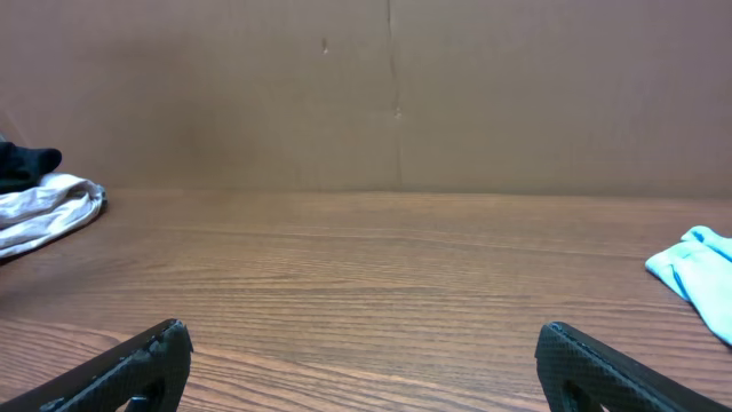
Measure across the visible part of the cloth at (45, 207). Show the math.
Physical size ~ 8.6 cm
Opposite edges: (36, 186), (57, 236)
Apparent size = sqrt((57 - 36)**2 + (236 - 186)**2) = 54 px
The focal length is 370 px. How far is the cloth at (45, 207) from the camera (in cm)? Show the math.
Distance = focal length * physical size / apparent size = 370 * 8.6 / 54 = 58.9 cm
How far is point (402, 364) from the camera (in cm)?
31.7
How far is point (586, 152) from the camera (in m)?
0.556
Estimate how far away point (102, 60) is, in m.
0.655
